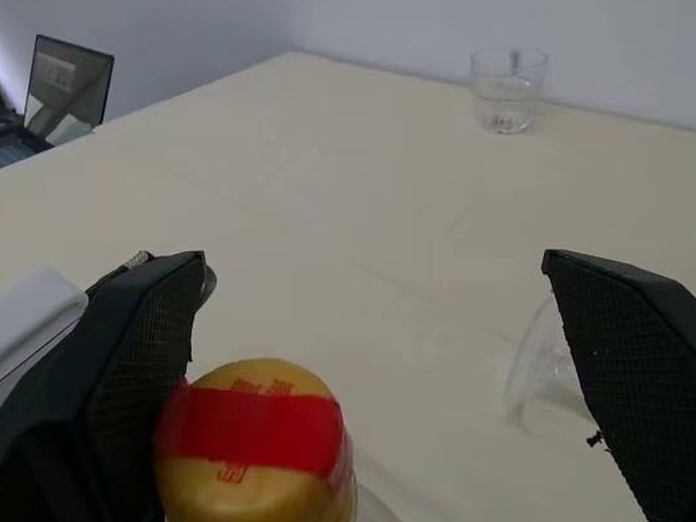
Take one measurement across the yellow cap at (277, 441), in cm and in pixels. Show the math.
Actual span ≈ 3.1 cm
Edge pixels: (155, 441), (349, 441)
Apparent span = 349 - 155 = 194 px
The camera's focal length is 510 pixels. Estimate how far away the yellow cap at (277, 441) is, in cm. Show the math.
Depth = focal length · actual span / apparent span = 510 · 3.1 / 194 = 8.1 cm
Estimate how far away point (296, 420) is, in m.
0.079
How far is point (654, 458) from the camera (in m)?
0.070
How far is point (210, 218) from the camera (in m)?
0.498
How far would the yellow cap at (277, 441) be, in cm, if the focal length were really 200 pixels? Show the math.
Depth = focal length · actual span / apparent span = 200 · 3.1 / 194 = 3.2 cm
